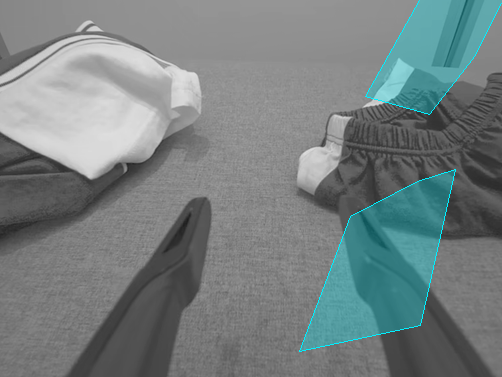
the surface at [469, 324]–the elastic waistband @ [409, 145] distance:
10 cm
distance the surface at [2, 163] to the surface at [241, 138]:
15 cm
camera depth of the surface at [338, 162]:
20 cm
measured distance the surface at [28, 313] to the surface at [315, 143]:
20 cm
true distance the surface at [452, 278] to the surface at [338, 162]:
9 cm
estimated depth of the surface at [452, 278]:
17 cm
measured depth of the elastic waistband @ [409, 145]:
19 cm
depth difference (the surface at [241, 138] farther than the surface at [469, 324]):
11 cm
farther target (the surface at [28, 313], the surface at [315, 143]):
the surface at [315, 143]
